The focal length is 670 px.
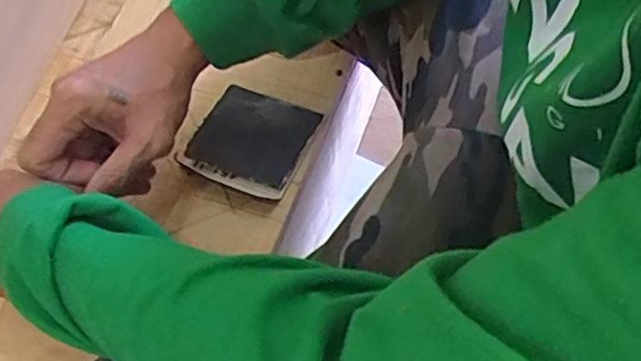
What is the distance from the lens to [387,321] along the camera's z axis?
0.225 meters

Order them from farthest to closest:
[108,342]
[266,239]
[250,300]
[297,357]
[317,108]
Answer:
[317,108] → [266,239] → [108,342] → [250,300] → [297,357]

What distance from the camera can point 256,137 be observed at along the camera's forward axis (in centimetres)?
58.5

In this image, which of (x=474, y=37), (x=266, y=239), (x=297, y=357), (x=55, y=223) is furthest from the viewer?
(x=266, y=239)

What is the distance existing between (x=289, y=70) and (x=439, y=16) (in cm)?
19.6

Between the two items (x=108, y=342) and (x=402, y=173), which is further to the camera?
(x=402, y=173)

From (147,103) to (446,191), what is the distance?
198 millimetres

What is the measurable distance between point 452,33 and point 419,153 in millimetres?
100

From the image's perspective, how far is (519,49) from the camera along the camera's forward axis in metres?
0.363

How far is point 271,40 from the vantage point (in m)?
0.487

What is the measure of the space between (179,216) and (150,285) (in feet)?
0.755

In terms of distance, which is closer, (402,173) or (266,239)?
(402,173)

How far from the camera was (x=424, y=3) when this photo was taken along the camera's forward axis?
49.3 centimetres

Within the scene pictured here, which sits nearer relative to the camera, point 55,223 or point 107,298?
point 107,298

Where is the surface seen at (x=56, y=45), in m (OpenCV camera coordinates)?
(-0.251, -0.128, 0.639)

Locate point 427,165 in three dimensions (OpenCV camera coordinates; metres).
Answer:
(0.065, -0.009, 0.415)

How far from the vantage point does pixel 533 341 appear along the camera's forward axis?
0.164 meters

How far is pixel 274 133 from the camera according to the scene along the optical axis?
0.587 meters

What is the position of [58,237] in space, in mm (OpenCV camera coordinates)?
(-143, 31, 364)

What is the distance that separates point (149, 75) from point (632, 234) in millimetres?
362

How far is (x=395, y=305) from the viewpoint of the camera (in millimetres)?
223

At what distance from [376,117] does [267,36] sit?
0.392m

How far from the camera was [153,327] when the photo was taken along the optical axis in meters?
0.308
